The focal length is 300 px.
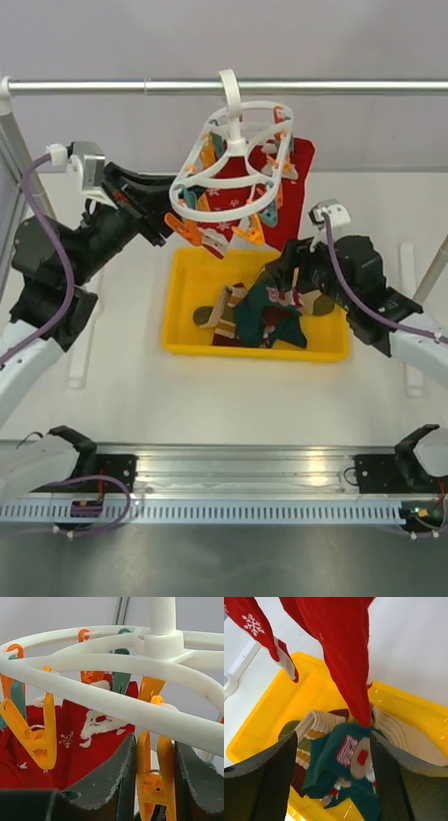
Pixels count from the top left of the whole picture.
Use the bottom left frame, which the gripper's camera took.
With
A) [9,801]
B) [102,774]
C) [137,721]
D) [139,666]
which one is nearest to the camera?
[9,801]

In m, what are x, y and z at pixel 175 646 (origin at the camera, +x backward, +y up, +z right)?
(-0.150, 0.032, 0.033)

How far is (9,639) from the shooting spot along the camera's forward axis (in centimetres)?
67.0

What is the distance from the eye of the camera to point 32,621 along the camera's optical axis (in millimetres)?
697

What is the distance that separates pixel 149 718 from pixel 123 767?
0.027 meters

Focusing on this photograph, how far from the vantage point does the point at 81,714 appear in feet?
0.643

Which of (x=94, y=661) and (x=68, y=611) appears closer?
(x=94, y=661)

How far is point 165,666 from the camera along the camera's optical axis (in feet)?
0.493

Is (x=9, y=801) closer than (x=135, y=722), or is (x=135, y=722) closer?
(x=9, y=801)

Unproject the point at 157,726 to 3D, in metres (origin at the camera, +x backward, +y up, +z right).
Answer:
(-0.118, -0.007, 0.018)

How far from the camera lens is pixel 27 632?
697 mm

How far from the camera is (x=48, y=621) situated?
2.398ft

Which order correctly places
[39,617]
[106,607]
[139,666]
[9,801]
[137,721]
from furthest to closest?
1. [106,607]
2. [39,617]
3. [139,666]
4. [137,721]
5. [9,801]

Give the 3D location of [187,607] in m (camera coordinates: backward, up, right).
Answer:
(-0.792, 0.280, 0.205)

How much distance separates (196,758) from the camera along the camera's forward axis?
0.105 m

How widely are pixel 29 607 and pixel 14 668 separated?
55.0 centimetres

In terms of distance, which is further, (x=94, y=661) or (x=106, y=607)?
(x=106, y=607)

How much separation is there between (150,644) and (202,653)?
0.031 meters

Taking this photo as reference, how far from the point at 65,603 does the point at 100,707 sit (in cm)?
67.4

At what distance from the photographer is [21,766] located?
0.208 meters

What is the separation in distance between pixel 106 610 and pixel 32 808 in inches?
34.90

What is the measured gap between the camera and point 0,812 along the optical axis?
0.125 feet

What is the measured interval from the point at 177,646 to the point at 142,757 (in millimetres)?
59
